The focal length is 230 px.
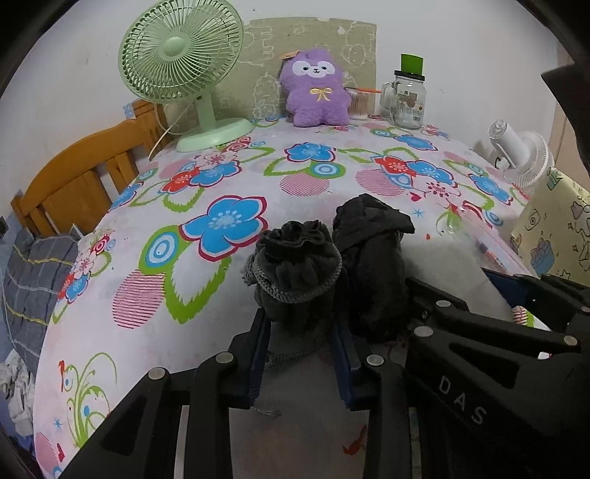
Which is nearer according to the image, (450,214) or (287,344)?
(287,344)

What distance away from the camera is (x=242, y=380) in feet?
0.23

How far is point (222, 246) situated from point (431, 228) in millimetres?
184

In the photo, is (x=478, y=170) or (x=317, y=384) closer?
(x=317, y=384)

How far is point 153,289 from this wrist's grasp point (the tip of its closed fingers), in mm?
116

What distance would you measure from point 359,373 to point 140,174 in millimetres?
453

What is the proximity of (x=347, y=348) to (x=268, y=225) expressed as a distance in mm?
134

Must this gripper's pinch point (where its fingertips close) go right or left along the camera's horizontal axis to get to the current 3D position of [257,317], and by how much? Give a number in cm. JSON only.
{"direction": "left", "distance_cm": 1.9}

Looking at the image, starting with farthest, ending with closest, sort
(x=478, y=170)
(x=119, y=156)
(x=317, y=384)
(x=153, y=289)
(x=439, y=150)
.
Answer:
(x=119, y=156), (x=439, y=150), (x=478, y=170), (x=153, y=289), (x=317, y=384)

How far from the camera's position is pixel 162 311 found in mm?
139

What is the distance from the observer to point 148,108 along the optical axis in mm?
374

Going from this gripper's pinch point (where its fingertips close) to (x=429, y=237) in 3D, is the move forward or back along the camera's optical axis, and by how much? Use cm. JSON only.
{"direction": "forward", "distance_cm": 4.3}

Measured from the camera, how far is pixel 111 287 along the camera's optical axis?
0.506 ft

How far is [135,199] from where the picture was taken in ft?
0.85

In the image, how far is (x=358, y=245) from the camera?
0.13 meters

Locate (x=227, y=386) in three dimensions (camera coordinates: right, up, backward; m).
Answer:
(-0.024, -0.044, -0.066)

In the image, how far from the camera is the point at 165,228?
20.2 centimetres

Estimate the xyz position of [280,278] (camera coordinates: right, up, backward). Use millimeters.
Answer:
(-7, -9, -98)

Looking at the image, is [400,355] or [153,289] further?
[153,289]

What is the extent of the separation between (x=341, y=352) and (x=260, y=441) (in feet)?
0.21

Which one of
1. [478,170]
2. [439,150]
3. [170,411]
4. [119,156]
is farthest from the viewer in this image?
[119,156]

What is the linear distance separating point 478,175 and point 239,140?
1.397 ft

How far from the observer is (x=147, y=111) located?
0.38 m

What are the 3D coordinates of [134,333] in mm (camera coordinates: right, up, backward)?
(-118, -55, -126)

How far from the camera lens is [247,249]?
0.574 ft

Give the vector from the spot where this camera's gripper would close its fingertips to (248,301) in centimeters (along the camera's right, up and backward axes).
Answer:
(-3.1, 0.6, -1.2)

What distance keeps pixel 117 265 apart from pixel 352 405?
0.23m
